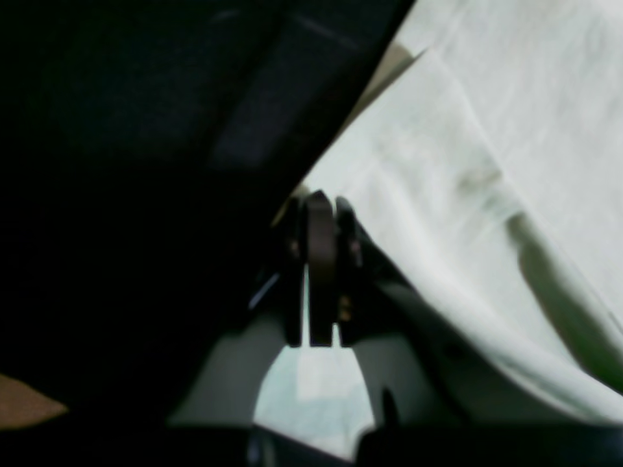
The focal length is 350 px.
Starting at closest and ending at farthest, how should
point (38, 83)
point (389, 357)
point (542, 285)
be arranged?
point (389, 357), point (38, 83), point (542, 285)

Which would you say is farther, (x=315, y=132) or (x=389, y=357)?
(x=315, y=132)

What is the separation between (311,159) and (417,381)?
87 millimetres

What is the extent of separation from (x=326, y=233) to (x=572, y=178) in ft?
0.41

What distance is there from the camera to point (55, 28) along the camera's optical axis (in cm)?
11.2

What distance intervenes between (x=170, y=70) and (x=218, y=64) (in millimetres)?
16

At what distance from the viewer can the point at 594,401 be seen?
14.7cm

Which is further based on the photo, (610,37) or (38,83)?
(610,37)

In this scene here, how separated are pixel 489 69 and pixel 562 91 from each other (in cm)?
3.7

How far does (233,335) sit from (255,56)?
99 mm

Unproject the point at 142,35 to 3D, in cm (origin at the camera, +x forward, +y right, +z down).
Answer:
(11.7, -5.6, -6.5)

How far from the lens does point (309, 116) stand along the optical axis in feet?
0.42

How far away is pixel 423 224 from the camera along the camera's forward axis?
0.14 metres

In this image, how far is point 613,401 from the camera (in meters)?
0.15

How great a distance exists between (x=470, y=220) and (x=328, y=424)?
0.10 m

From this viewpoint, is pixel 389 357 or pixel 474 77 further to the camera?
pixel 474 77

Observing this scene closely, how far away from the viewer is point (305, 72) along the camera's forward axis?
12.7 centimetres

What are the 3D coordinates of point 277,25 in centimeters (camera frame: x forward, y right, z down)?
(12.5, -1.2, -7.3)

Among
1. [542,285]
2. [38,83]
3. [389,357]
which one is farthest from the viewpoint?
[542,285]

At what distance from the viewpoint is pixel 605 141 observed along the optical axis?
0.507 feet

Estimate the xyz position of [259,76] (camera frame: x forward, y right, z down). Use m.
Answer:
(0.124, -0.018, -0.055)

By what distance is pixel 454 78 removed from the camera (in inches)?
5.42

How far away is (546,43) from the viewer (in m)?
0.15
